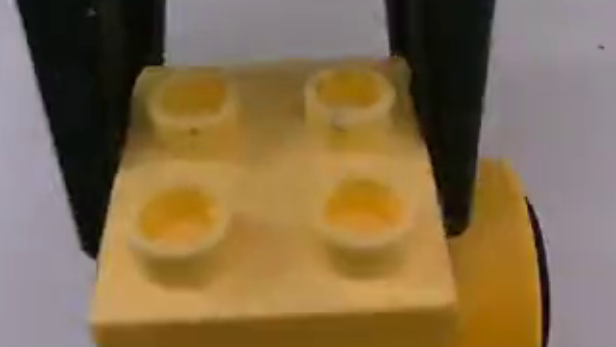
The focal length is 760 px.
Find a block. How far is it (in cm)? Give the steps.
Location: (276, 282)
Endpoints: (101, 248), (444, 233)
Size in the image = sqrt((444 - 101)^2 + (248 - 233)^2) = 343 px
True size ≈ 3.3 cm
Depth = focal length * true size / size in the image = 760 * 3.3 / 343 = 7.3 cm
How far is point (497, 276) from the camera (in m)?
0.098
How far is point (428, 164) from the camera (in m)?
0.080
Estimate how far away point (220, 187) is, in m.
0.076
